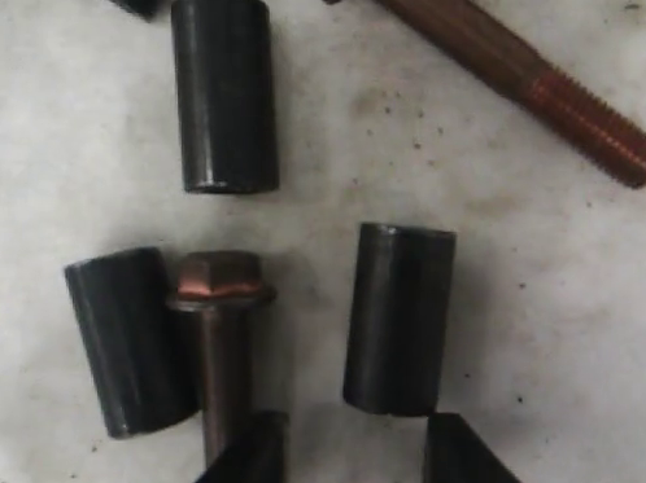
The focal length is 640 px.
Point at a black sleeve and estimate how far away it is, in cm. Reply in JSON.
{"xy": [398, 320], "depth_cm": 11.2}
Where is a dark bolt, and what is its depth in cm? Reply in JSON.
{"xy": [221, 348], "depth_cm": 12.2}
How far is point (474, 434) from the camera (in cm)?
10.5
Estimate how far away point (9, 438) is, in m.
0.14
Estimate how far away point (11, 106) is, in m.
0.13
